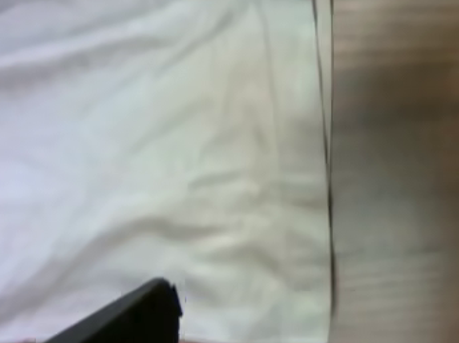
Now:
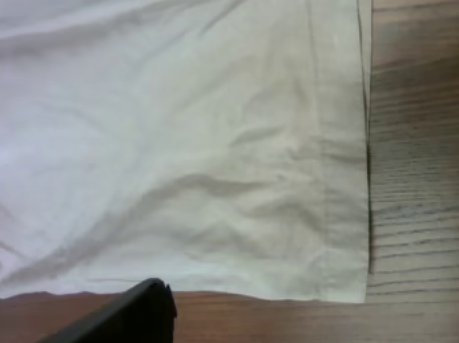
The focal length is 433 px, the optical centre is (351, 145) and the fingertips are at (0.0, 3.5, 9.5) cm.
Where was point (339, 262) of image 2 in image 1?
[300, 306]
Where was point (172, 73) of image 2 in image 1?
[125, 116]
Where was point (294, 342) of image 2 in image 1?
out of view
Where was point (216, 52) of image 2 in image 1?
[172, 95]
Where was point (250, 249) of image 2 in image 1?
[207, 295]
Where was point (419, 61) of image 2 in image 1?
[381, 107]
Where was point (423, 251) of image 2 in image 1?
[386, 293]
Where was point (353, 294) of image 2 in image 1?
[315, 339]
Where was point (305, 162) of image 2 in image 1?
[265, 207]
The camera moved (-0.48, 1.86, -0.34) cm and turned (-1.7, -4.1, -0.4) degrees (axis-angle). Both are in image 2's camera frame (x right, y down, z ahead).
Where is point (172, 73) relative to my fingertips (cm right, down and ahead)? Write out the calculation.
In image 1: (125, 116)
Lens distortion: small
Without the rotation = (125, 116) rotated by (1.7, 4.1, 0.4) degrees = (163, 103)
Disparity in y = 103 − 73 = 30 px
Pixels from centre = 103 − 145 = -42 px
Depth = (focal length × move down − pixels from centre × move ahead) / disparity = (433 × 1.86 − (-42) × (-0.34)) / 30 = (805.38 − 14.28) / 30 = 791.1 / 30 = 26.4 cm
Right of the camera = (x − centre x) × depth / focal length = (172 − 351) × 26.4 / 433 = -10.9 cm
Down from the camera = (y − centre y) × depth / focal length = (73 − 145) × 26.4 / 433 = -4.4 cm
From the fingertips = (right, down, depth) − fingertips = (-10.9, -4.4, 26.4) − (0.0, 3.5, 9.5) = (-10.9, -7.9, 16.9) cm
Between the fingers? no
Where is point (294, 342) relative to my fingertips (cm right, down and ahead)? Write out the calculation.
In image 1: out of view, so can't triangulate
Depth ≈ 33.0 cm
Right of the camera = (x − centre x) × depth / focal length = (294 − 351) × 33.0 / 433 = -4.3 cm
Down from the camera = (y − centre y) × depth / focal length = (342 − 145) × 33.0 / 433 = 15.0 cm
From the fingertips = (right, down, depth) − fingertips = (-4.3, 15.0, 33.0) − (0.0, 3.5, 9.5) = (-4.3, 11.5, 23.5) cm
Between the fingers? no
